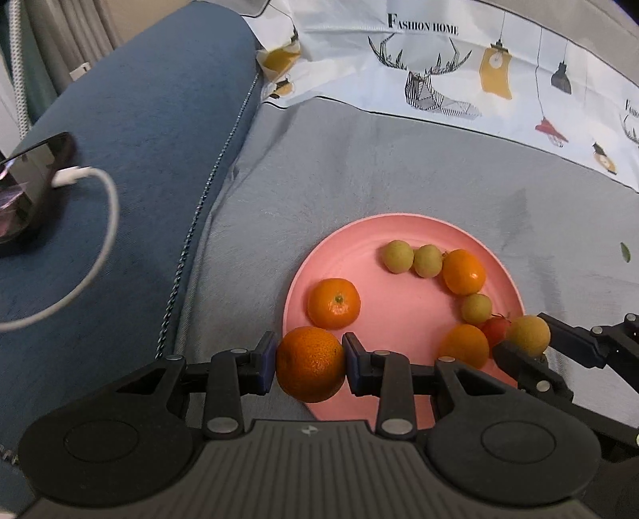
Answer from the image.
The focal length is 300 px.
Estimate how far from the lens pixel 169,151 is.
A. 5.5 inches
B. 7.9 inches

B.

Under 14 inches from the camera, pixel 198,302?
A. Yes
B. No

A.

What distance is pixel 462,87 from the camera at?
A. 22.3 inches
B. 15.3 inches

B.

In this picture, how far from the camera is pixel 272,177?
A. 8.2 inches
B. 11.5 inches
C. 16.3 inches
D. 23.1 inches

B.

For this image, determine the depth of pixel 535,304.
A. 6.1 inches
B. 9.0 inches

B.

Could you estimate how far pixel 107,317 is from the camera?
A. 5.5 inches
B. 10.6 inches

A.

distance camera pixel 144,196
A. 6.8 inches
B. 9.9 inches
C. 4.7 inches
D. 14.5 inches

A.

